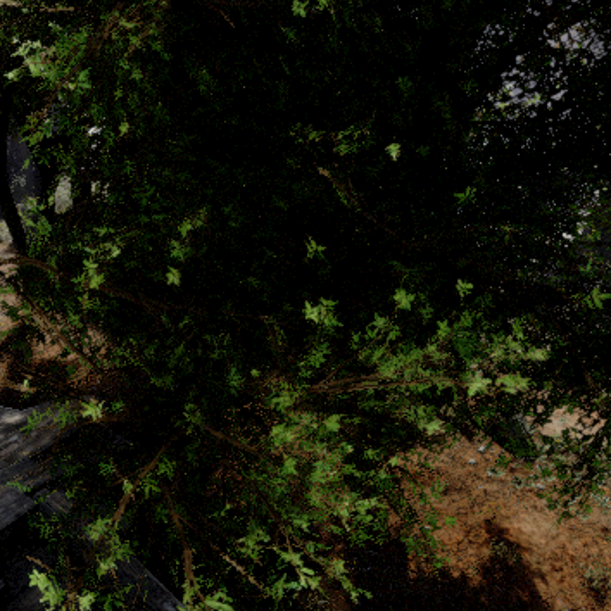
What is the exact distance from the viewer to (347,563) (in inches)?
316

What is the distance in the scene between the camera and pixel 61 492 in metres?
4.20

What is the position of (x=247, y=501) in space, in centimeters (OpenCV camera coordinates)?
(-22, 73, 195)

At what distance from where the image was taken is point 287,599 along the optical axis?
7246 millimetres

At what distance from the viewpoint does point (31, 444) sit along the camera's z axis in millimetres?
5226

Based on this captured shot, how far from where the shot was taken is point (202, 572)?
299 inches

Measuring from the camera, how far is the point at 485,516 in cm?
918

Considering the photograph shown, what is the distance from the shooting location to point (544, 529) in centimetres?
905

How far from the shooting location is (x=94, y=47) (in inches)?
106

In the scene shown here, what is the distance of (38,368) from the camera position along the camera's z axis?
12185 mm

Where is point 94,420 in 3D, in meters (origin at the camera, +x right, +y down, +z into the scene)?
(-0.84, 0.46, 2.03)

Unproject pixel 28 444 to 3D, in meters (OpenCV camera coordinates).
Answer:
(-2.89, 1.45, 5.23)
